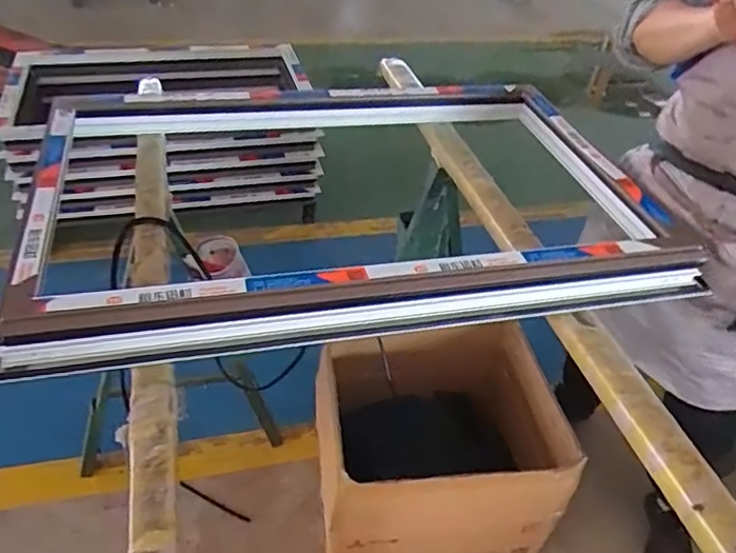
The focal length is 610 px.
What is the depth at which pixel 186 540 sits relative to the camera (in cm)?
147.4

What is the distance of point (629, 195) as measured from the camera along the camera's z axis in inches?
41.61

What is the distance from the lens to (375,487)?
3.775ft

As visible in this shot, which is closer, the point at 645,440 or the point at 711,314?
the point at 645,440

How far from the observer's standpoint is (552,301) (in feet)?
2.96

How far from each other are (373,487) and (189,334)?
1.836 ft

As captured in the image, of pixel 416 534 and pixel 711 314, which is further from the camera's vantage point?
pixel 416 534

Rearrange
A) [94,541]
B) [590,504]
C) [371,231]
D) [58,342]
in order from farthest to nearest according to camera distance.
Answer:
[371,231], [590,504], [94,541], [58,342]

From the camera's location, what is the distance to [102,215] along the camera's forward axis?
215.1 centimetres

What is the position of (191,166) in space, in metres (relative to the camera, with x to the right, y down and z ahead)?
(-0.626, -0.388, 2.151)

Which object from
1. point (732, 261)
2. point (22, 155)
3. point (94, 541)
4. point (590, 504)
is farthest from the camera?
point (22, 155)

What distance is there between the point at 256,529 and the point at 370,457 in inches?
16.12

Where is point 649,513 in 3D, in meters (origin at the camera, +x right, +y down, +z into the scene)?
(0.708, 0.596, 1.556)

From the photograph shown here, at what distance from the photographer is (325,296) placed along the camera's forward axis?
78.5cm

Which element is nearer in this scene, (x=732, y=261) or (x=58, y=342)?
(x=58, y=342)

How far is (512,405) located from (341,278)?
101.2 centimetres

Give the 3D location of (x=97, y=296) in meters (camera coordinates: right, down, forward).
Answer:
(-0.320, 0.024, 0.718)

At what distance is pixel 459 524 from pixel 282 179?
55.51 inches

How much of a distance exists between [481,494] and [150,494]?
2.493ft

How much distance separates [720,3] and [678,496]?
0.58 m

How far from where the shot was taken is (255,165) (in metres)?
2.20

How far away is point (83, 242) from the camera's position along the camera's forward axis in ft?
6.97

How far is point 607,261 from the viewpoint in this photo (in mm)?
892
